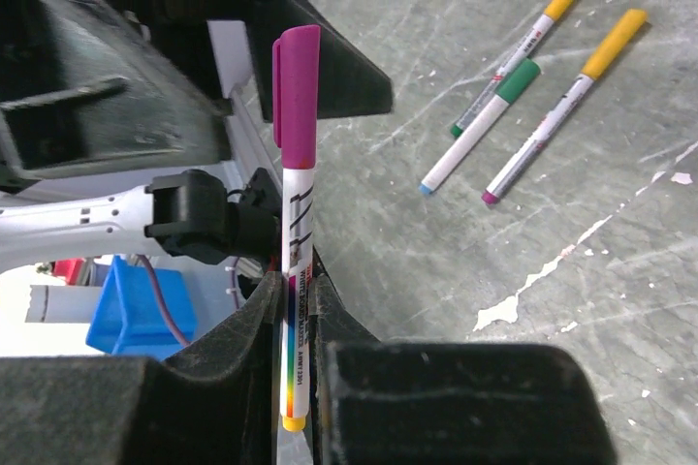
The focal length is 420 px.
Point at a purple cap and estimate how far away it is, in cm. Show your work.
Position in the image: (296, 48)
Opposite edges: (292, 168), (297, 27)
Span in pixels = √((297 - 292)² + (168 - 27)²) = 141 px
Real span ≈ 4.0 cm
Depth = focal length · real span / span in pixels = 420 · 4.0 / 141 = 11.9 cm
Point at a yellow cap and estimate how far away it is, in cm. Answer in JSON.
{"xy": [598, 67], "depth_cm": 25.8}
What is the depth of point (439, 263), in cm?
33.8
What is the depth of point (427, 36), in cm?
38.3
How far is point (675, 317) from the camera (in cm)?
22.0
